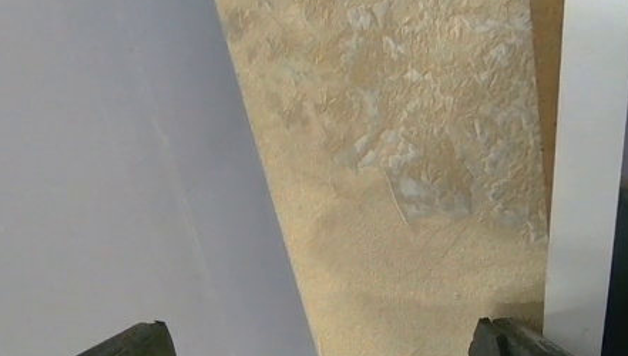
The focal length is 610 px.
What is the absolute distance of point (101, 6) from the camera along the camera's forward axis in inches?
8.05

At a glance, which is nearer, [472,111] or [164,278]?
[472,111]

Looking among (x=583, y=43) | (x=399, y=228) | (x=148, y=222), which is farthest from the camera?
(x=148, y=222)

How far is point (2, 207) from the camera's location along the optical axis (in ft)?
0.60

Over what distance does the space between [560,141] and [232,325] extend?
155 millimetres

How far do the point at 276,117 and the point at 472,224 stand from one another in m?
0.07

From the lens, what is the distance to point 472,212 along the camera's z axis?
0.14 meters

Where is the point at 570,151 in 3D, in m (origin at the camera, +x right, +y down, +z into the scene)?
(0.051, -0.005, 0.118)

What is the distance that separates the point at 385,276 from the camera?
169 millimetres

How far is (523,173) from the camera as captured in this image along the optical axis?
0.13 meters

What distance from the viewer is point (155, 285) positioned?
0.22 m

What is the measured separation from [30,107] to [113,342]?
0.306 ft

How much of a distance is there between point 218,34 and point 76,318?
102 mm

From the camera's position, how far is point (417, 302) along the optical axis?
0.16 meters

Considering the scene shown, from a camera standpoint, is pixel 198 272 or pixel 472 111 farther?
pixel 198 272

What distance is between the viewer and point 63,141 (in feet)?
0.64

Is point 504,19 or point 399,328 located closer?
point 504,19

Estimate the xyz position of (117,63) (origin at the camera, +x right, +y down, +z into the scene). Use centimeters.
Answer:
(-6.4, -3.7, 21.0)

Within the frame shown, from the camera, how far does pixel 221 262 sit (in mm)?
231

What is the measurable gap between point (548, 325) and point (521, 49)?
61 mm

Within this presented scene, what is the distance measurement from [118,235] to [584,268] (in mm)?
149

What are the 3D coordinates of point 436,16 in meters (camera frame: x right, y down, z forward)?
(0.027, -0.035, 0.134)

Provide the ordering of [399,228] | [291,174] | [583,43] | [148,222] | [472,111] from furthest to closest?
[148,222]
[291,174]
[399,228]
[472,111]
[583,43]
